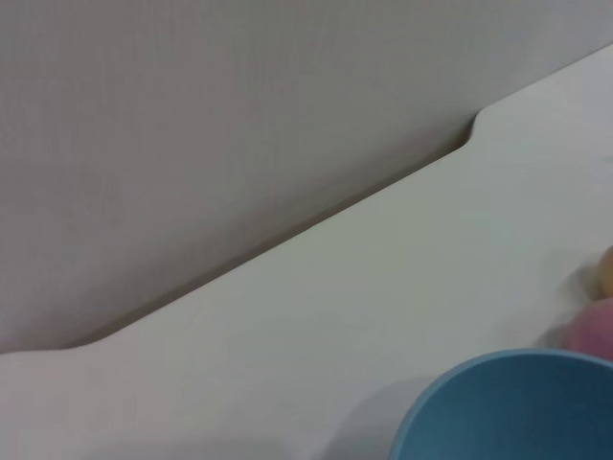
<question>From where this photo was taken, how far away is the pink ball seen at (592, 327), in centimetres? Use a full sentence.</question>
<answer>Looking through the camera, the pink ball seen at (592, 327) is about 29.8 centimetres away.</answer>
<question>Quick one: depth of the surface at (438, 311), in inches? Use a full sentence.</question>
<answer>In this image, the depth of the surface at (438, 311) is roughly 13.2 inches.</answer>
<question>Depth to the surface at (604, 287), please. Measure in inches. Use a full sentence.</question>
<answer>From the viewpoint of this photo, the surface at (604, 287) is 13.4 inches away.</answer>
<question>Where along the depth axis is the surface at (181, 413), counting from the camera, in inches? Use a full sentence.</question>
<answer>In camera coordinates, the surface at (181, 413) has a depth of 11.1 inches.</answer>
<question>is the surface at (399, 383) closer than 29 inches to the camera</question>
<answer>yes</answer>
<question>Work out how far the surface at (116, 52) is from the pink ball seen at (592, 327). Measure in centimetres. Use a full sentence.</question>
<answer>The real-world distance between the surface at (116, 52) and the pink ball seen at (592, 327) is approximately 26.0 centimetres.</answer>
